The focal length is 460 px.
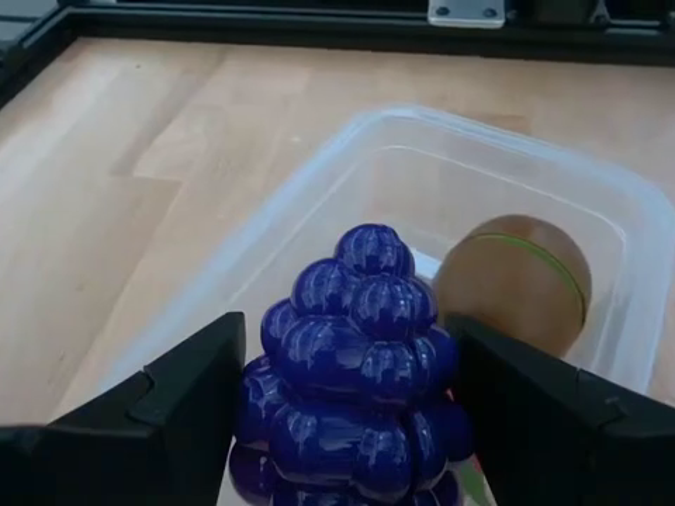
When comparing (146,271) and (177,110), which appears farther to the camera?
(177,110)

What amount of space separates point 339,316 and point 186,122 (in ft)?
0.801

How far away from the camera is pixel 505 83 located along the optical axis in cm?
30.8

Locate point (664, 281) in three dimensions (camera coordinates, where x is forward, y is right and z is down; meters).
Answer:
(0.142, 0.098, 0.009)

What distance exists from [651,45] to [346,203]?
250 mm

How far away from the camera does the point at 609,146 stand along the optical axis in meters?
0.265

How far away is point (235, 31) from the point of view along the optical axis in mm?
349

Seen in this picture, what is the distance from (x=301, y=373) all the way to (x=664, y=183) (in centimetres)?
24.5

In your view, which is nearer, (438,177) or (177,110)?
(438,177)

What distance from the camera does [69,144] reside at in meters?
0.277

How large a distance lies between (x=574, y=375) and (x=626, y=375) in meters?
0.064

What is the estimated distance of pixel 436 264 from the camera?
0.210 m

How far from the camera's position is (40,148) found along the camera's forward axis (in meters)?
0.275

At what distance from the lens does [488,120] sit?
0.283 m

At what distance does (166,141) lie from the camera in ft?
0.913

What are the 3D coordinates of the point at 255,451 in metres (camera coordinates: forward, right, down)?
(0.086, -0.016, 0.038)

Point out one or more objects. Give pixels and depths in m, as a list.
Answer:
- brown kiwi (515,281): 0.152 m
- tupperware (641,225): 0.162 m

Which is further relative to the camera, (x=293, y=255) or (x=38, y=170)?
(x=38, y=170)
